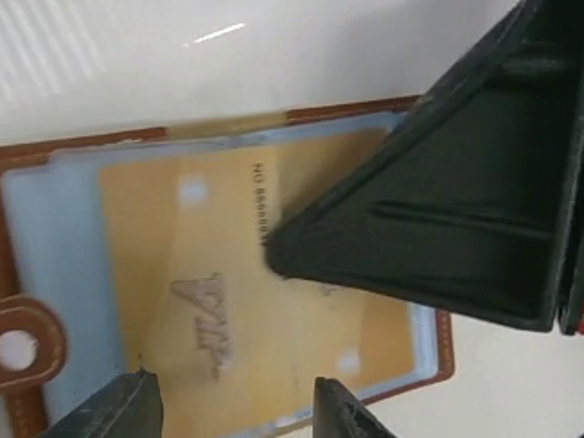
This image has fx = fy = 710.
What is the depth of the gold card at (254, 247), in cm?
22.0
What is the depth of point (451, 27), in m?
0.248
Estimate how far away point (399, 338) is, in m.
0.248
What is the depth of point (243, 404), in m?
0.218
